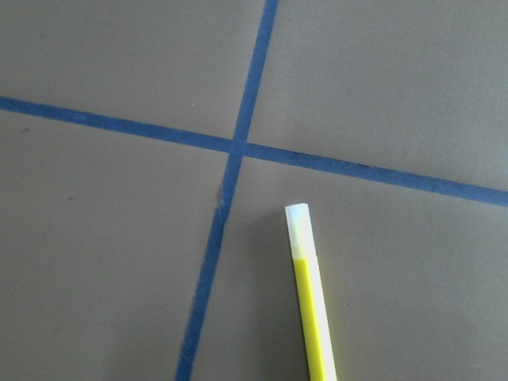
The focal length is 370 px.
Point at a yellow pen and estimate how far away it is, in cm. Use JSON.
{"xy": [314, 321], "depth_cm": 23.1}
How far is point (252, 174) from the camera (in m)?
0.258
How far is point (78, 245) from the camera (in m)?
0.257
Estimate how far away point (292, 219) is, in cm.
24.2
